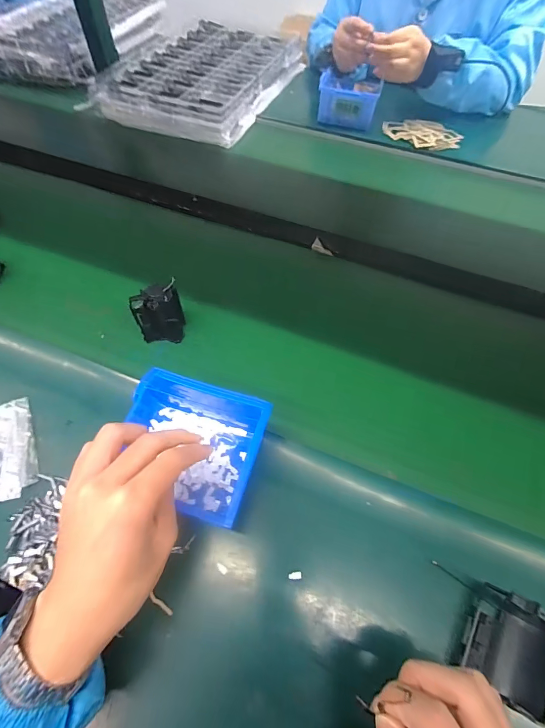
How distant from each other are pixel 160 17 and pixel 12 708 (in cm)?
140.1

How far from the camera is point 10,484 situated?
12.69 inches

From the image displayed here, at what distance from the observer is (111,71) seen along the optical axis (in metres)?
0.732

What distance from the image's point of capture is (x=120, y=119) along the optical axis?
724 millimetres

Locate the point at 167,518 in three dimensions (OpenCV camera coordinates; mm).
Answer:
(-74, 109, 248)

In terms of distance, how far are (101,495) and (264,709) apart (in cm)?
22.8

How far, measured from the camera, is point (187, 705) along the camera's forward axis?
0.282 meters

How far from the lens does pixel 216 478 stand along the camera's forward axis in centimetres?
34.4

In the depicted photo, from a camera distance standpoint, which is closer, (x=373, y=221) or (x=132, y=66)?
(x=132, y=66)

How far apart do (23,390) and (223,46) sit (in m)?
0.930

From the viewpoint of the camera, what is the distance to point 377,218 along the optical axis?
3.464 feet

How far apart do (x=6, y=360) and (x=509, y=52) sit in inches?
41.40

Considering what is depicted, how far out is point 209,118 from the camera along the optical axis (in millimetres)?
669

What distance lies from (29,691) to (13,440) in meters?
0.215

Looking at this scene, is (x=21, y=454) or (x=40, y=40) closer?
(x=21, y=454)

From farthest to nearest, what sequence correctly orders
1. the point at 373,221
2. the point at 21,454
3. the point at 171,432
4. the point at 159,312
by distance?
the point at 373,221
the point at 159,312
the point at 21,454
the point at 171,432

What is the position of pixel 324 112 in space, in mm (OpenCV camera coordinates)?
(106, -510, 715)

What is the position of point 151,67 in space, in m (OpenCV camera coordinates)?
(-0.259, -0.637, 0.756)

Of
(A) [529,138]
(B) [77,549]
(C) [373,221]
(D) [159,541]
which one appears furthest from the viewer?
(C) [373,221]

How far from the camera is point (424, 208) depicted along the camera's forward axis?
3.205 feet

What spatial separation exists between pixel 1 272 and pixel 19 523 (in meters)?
0.346

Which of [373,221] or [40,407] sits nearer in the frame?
[40,407]

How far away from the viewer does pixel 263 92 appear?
0.763 meters
